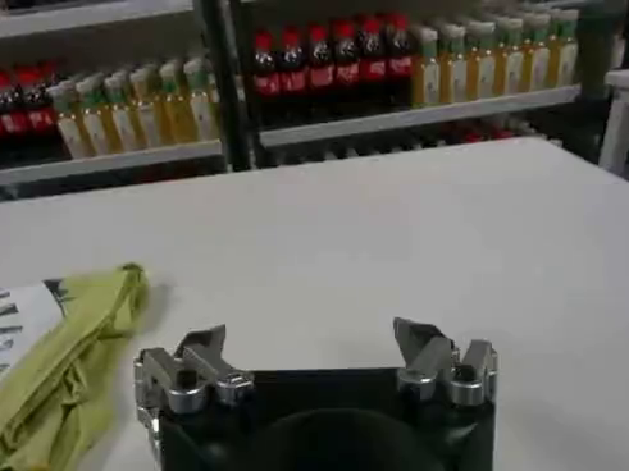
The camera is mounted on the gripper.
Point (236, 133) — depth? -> 106.1 centimeters or so.
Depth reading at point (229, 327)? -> About 34.5 centimeters.
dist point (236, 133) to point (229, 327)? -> My estimate is 79.8 centimeters.
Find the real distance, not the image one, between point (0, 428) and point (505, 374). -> About 31.3 centimeters.
